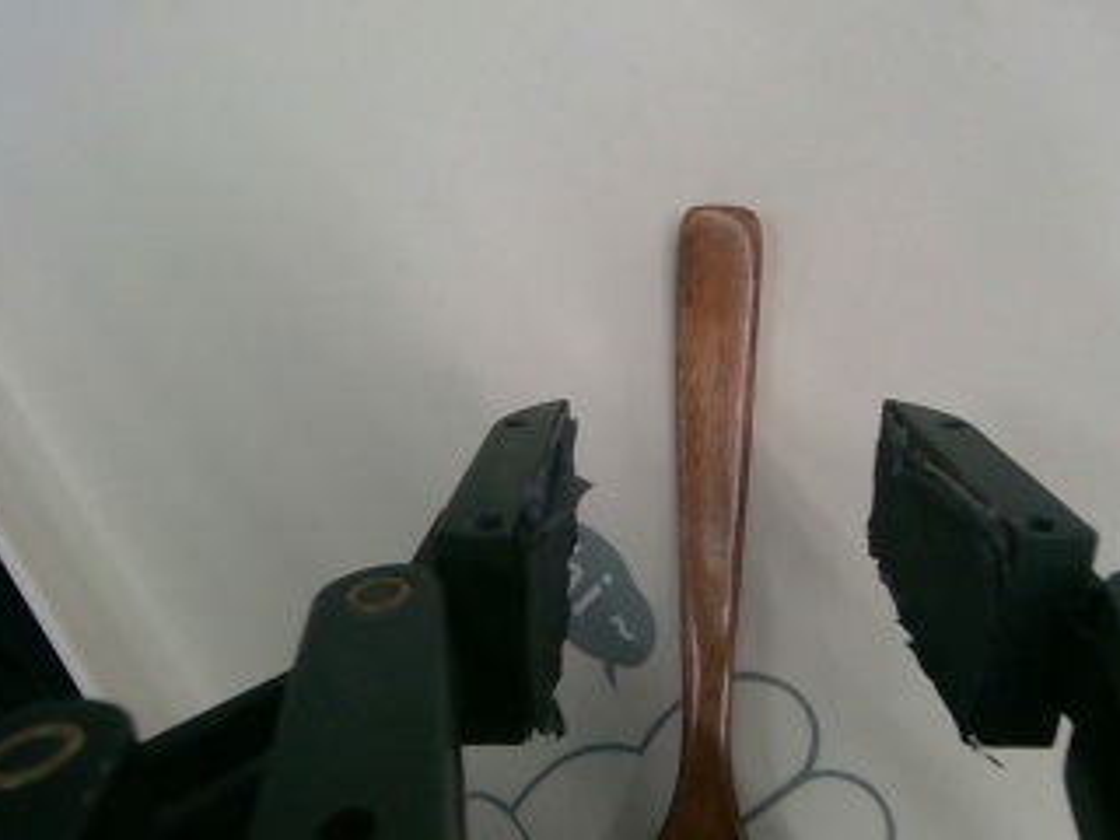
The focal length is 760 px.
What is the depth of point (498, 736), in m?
0.078
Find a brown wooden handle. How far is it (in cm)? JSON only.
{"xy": [719, 229], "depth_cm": 15.0}
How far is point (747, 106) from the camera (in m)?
0.155
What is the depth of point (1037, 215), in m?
0.149
